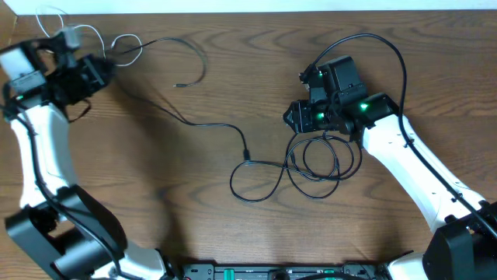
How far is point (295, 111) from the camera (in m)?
0.724
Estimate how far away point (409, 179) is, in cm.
48.3
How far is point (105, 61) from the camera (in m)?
0.744
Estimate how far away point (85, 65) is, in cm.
67.2
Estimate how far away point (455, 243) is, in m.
0.402
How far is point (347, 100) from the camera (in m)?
0.605
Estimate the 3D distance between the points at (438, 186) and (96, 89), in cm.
61.3
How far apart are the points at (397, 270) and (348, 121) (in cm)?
30.0
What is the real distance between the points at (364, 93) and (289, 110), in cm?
19.4
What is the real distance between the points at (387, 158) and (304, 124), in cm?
21.6
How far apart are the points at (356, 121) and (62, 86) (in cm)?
51.5
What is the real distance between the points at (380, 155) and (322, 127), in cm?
18.5
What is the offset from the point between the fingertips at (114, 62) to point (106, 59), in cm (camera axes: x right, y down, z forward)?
-0.7, -0.1, -2.6
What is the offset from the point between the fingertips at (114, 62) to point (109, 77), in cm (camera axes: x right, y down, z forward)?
0.4, 4.0, -4.1
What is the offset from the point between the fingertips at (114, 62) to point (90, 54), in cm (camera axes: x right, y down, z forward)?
-1.0, 0.6, -9.5
